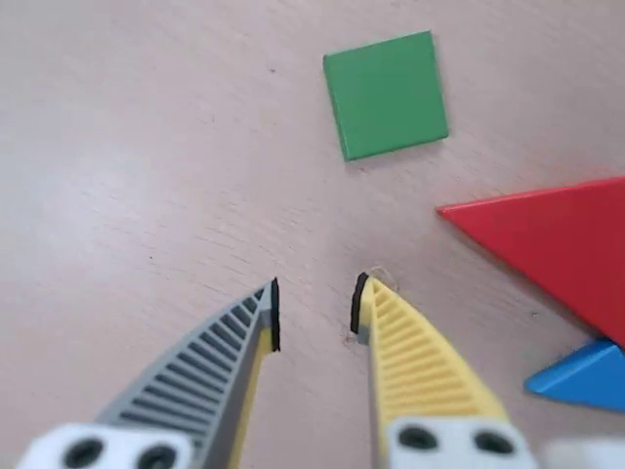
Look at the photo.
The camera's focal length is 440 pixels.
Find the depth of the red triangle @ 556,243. Around 15.9cm.
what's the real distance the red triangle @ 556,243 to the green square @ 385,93 Around 8.1cm.
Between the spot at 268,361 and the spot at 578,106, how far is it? Around 14.6cm.
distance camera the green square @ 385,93 Around 15.0cm.
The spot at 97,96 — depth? Around 15.6cm.
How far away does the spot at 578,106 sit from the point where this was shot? Around 15.9cm.
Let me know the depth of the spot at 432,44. Around 14.8cm.
